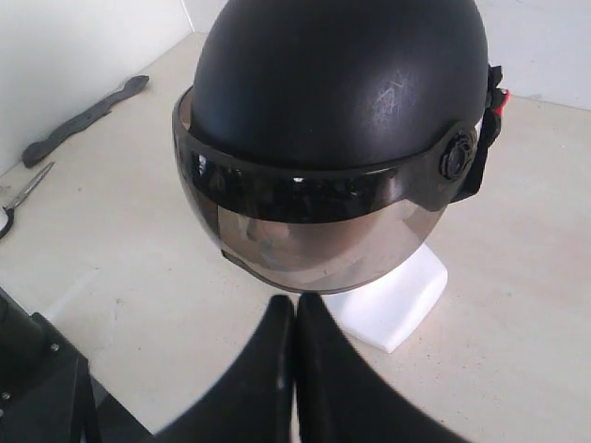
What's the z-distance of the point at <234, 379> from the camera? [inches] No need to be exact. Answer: 3 inches or so.
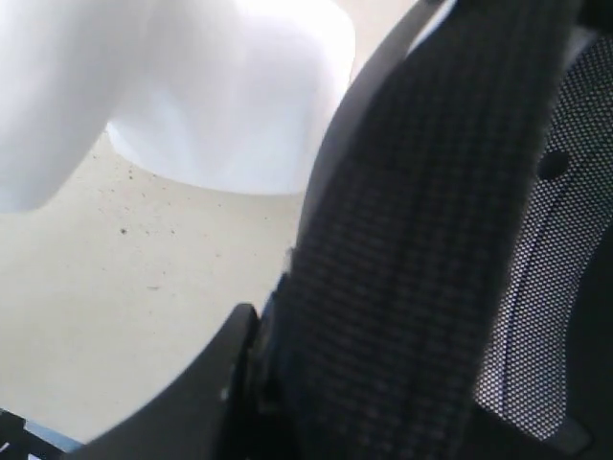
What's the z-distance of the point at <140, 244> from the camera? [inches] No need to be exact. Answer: 14 inches or so.
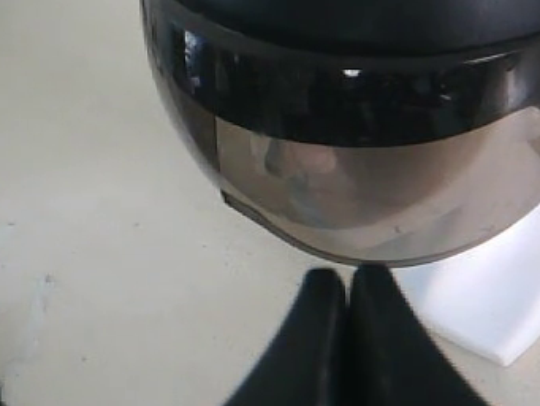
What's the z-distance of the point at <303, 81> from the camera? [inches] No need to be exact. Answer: 9 inches or so.
